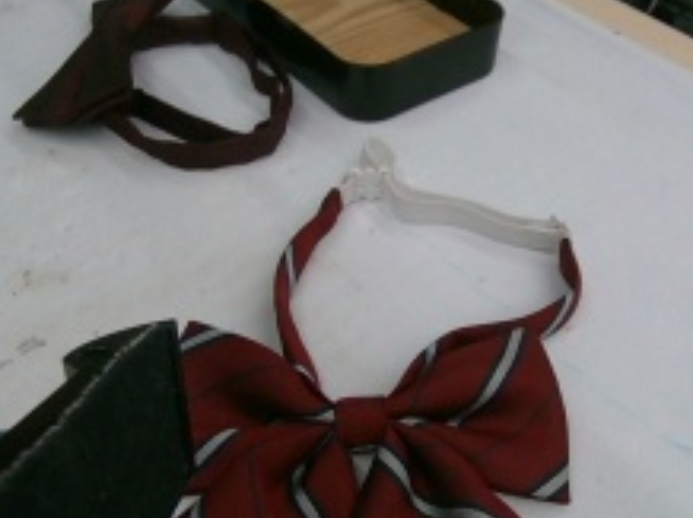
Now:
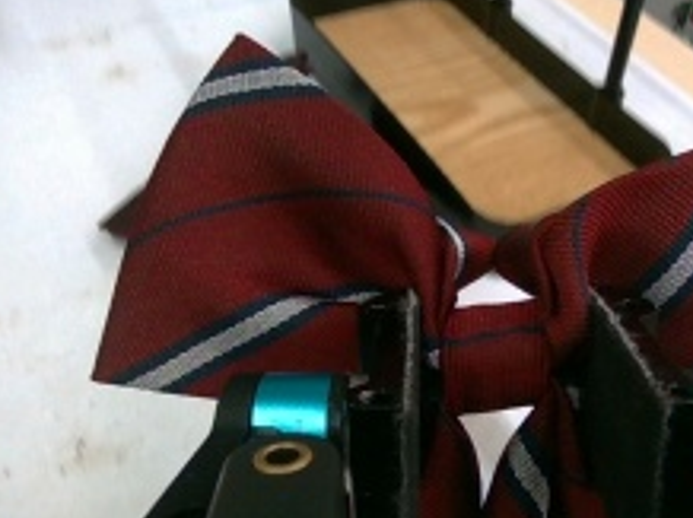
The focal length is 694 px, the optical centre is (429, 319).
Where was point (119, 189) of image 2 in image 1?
[26, 91]
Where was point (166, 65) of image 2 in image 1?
out of view
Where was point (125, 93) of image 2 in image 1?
[17, 23]
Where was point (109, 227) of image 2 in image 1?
[22, 117]
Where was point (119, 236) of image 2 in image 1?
[32, 125]
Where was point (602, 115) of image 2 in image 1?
out of view
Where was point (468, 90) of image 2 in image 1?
out of view
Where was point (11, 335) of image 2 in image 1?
out of view
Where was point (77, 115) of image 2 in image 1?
out of view
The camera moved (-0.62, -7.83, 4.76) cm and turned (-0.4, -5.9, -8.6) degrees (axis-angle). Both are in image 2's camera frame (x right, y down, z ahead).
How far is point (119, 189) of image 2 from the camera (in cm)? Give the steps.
In image 1: (26, 91)
Lens distortion: small
Without the rotation = (26, 91) rotated by (0.4, 5.9, 8.6) degrees = (152, 47)
Parallax in y = 47 - 189 = -142 px
Pixels from centre = 47 - 319 = -272 px
Depth = (focal length × move down - pixels from centre × move ahead) / parallax = (694 × (-7.83) - (-272) × 4.76) / (-142) = (-5434.02 - (-1294.72)) / (-142) = -4139.3 / (-142) = 29.2 cm
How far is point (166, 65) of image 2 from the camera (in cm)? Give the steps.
In image 1: out of view, so can't triangulate
Depth ≈ 35.4 cm
